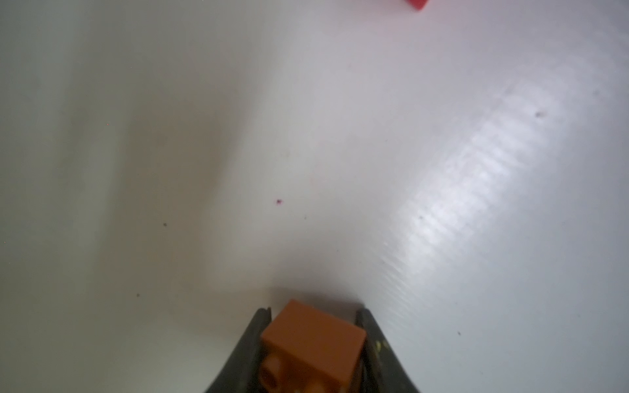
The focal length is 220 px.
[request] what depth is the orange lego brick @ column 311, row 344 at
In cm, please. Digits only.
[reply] 6.9
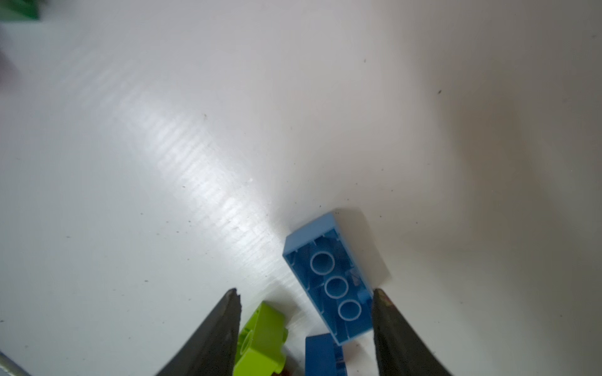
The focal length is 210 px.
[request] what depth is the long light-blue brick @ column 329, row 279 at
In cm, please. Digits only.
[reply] 11.3
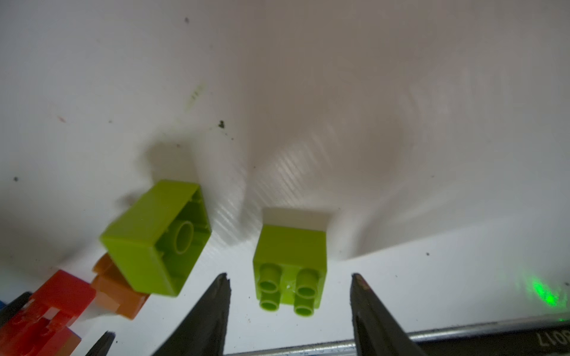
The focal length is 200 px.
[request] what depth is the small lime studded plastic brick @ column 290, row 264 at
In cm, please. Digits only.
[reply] 8.5
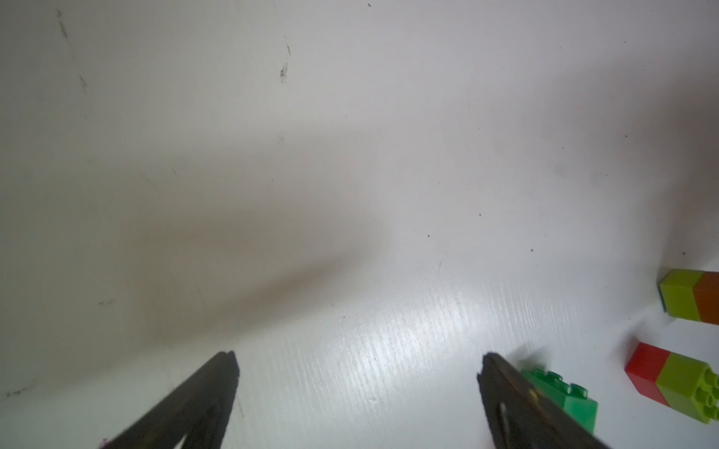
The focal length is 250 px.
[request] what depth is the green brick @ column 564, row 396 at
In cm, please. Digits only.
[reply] 16.0
